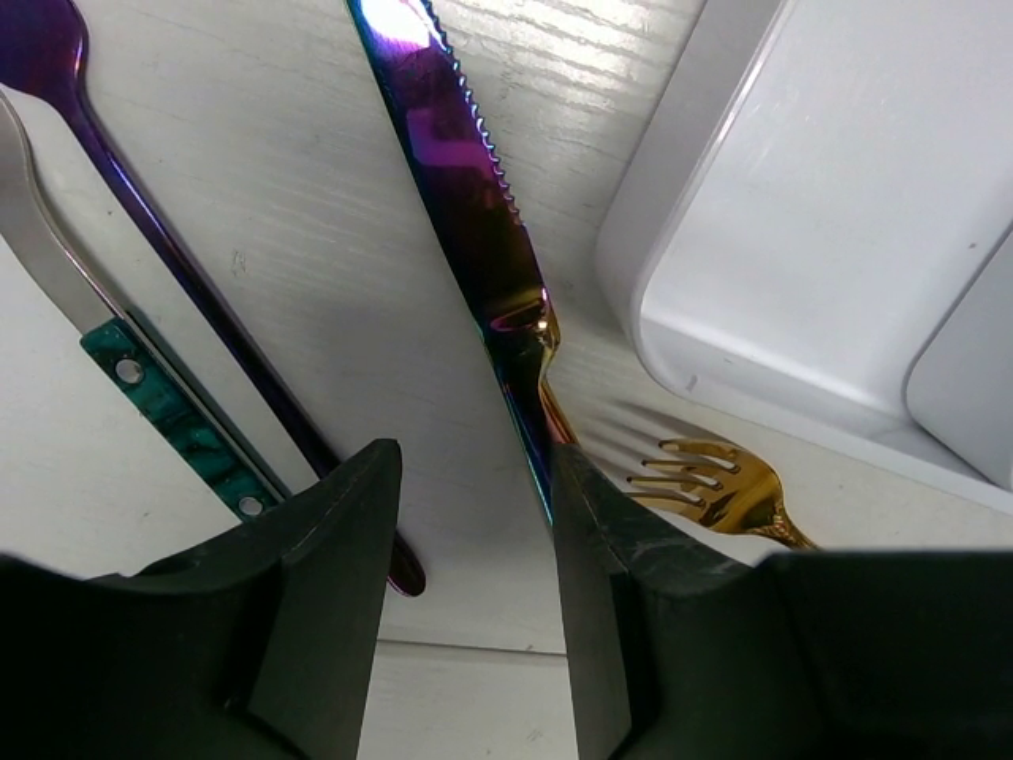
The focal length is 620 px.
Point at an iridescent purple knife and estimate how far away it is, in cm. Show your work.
Pixel: (440, 130)
Endpoints: (447, 260), (524, 230)
Apparent span = sqrt((524 - 447)**2 + (260 - 230)**2) = 83 px
Physical span ~ 1.9 cm
Distance from the camera = focal length * physical span / apparent span = 620 * 1.9 / 83 = 14.2 cm
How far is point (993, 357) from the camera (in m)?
0.14
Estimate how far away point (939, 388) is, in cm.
15.4
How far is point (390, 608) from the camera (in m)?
0.20
